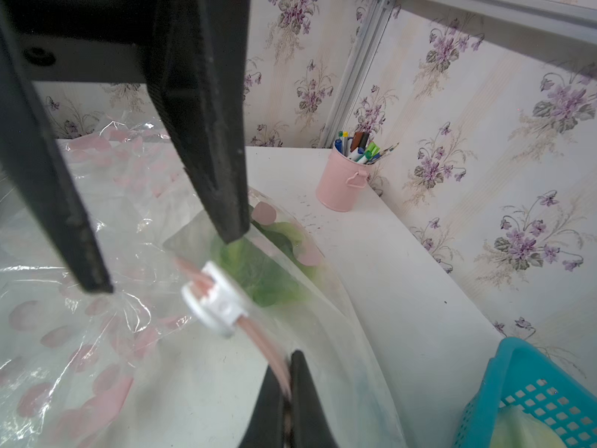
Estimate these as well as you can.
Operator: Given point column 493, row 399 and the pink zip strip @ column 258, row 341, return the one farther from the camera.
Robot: Point column 493, row 399
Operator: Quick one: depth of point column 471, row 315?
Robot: 46.7 cm
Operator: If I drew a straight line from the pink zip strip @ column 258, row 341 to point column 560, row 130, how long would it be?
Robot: 55.7 cm
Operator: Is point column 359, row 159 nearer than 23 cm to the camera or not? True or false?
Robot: False
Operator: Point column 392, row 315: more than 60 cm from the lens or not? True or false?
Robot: False
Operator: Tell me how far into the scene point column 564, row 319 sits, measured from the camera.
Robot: 42.5 cm
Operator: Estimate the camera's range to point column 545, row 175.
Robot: 42.7 cm
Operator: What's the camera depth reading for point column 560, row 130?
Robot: 40.9 cm
